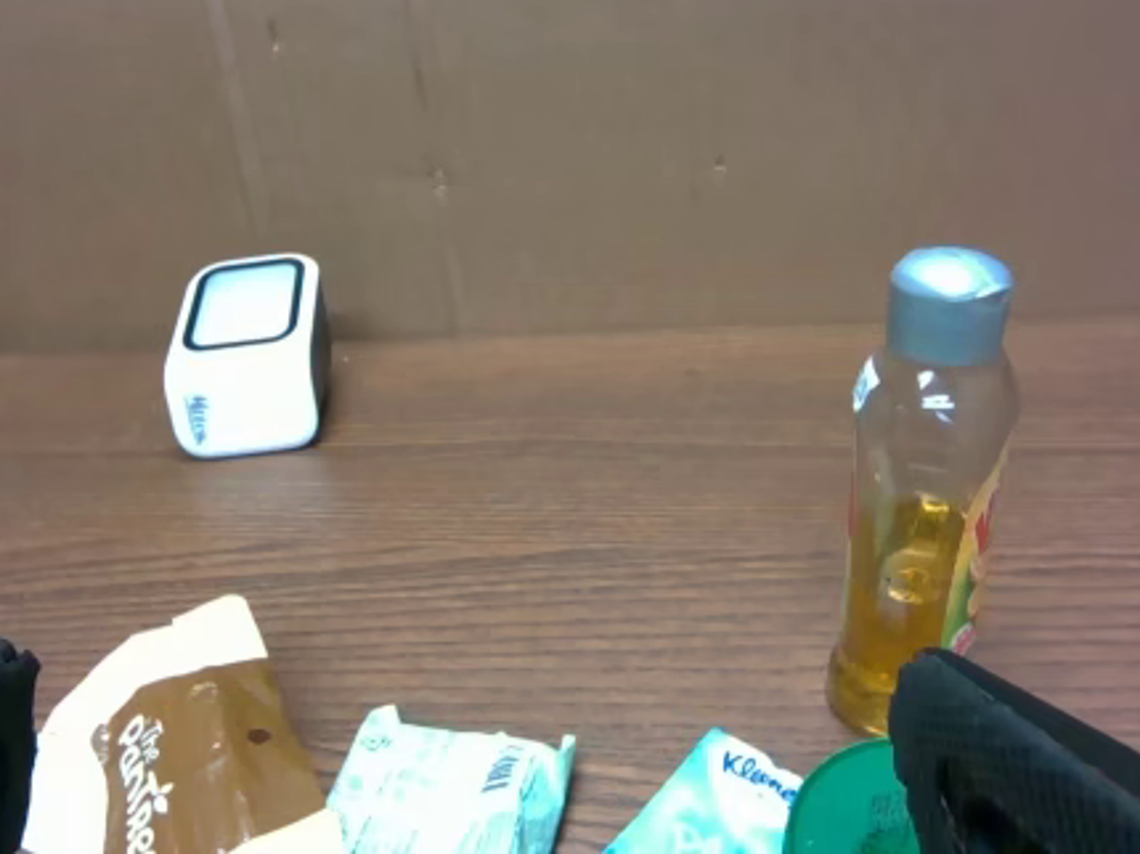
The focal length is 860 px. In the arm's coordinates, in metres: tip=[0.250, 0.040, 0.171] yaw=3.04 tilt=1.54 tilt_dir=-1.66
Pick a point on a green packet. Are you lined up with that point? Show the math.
Green packet: pixel (441, 789)
Where the gripper would land if lowered straight down: below the image
Offset right in the image ≈ -0.034 m
Offset up in the image ≈ 0.115 m
Image right, in the arm's axes = (cos(yaw), sin(yaw)) = (cos(3.04), sin(3.04)) = (-0.995, 0.101)
Image up, in the arm's axes = (-sin(yaw), cos(yaw)) = (-0.101, -0.995)
Move = offset right * image right + offset up * image up = -0.034 * (-0.995, 0.101) + 0.115 * (-0.101, -0.995) = (0.022, -0.118) m
Target = tip + move = (0.250, 0.040) + (0.022, -0.118) = (0.272, -0.078) m
Distance to move = sqrt(0.022^2 + (-0.118)^2) = 0.120 m
Lined up (within 0.02 m)? 0.120 >= 0.02, so no
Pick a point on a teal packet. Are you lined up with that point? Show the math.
Teal packet: pixel (717, 812)
Where the gripper would land if lowered straight down: below the image
Offset right in the image ≈ 0.049 m
Offset up in the image ≈ 0.094 m
Image right, in the arm's axes = (cos(yaw), sin(yaw)) = (cos(3.04), sin(3.04)) = (-0.995, 0.101)
Image up, in the arm's axes = (-sin(yaw), cos(yaw)) = (-0.101, -0.995)
Move = offset right * image right + offset up * image up = 0.049 * (-0.995, 0.101) + 0.094 * (-0.101, -0.995) = (-0.058, -0.089) m
Target = tip + move = (0.250, 0.040) + (-0.058, -0.089) = (0.192, -0.049) m
Distance to move = sqrt((-0.058)^2 + (-0.089)^2) = 0.106 m
Lined up (within 0.02 m)? 0.106 >= 0.02, so no
